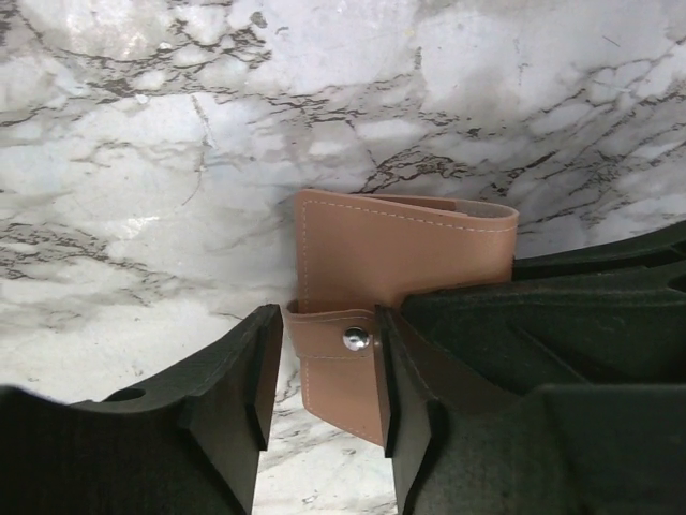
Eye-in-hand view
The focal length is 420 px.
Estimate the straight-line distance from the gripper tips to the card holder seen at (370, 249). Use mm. 28mm in a straight line.
